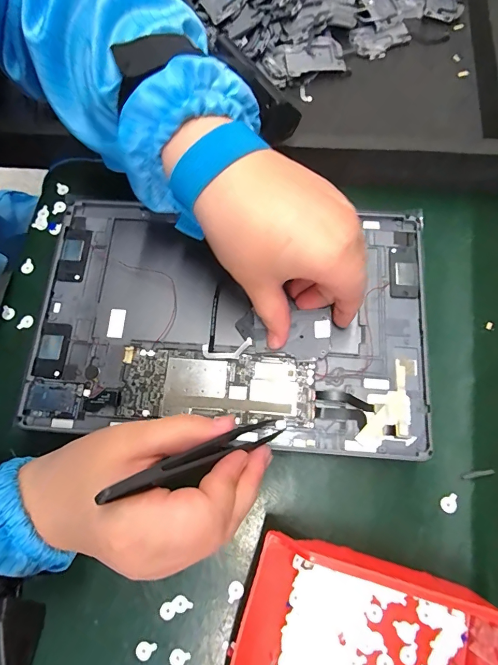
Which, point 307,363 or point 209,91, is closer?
point 209,91

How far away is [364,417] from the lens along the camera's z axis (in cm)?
23.9

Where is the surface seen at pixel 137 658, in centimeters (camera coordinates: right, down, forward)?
(-6.5, 19.2, 22.5)

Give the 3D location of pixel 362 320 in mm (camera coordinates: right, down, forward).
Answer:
(76, -8, 259)

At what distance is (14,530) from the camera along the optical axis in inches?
7.23

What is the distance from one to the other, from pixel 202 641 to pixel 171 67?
31.1 cm

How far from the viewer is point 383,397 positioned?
242 mm

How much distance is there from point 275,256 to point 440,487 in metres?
0.18

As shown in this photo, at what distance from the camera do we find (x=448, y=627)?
221 millimetres

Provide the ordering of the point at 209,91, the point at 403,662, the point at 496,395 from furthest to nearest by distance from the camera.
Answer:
the point at 496,395, the point at 403,662, the point at 209,91

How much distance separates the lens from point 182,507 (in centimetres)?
16.3

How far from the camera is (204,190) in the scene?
0.20 metres

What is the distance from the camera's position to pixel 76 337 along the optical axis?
10.32 inches

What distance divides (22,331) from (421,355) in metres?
0.28

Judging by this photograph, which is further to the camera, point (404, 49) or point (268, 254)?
point (404, 49)

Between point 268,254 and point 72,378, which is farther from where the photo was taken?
point 72,378

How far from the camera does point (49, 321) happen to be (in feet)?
0.87

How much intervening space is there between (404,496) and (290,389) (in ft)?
0.34

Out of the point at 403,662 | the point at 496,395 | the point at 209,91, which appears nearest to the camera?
the point at 209,91

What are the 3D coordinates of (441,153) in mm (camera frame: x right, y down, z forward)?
(139, -130, 280)

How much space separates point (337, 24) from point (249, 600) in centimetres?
43.3

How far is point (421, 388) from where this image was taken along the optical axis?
243 mm
